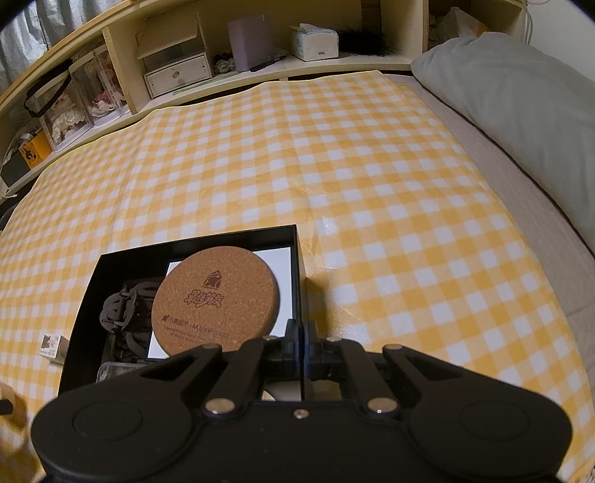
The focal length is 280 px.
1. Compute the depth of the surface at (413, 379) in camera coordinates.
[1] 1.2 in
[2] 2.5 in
2
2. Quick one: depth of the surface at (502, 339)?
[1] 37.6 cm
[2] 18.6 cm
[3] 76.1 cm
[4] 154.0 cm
2
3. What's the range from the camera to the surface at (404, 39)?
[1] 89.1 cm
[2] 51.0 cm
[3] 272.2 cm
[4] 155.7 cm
2
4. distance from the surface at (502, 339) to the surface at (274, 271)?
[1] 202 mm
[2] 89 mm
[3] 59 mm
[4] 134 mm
1
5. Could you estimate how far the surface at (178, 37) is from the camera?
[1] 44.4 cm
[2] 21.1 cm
1
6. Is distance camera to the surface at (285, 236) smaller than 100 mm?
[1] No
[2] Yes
1
